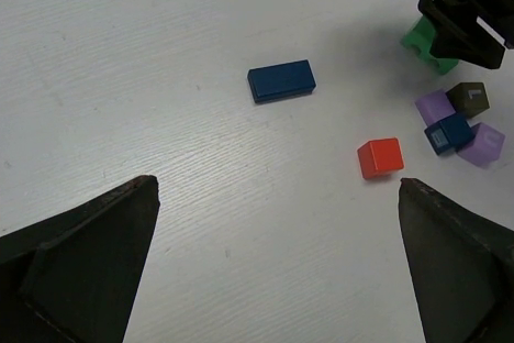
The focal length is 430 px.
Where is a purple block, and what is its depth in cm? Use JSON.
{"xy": [483, 150], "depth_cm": 41.8}
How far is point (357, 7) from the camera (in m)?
0.469
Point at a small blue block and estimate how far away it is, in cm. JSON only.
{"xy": [289, 79], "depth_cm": 40.8}
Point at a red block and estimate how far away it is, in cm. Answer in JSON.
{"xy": [381, 155], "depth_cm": 39.0}
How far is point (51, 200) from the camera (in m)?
0.343
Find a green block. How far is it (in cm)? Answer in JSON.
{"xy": [421, 37], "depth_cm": 44.3}
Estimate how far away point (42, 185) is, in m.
0.345
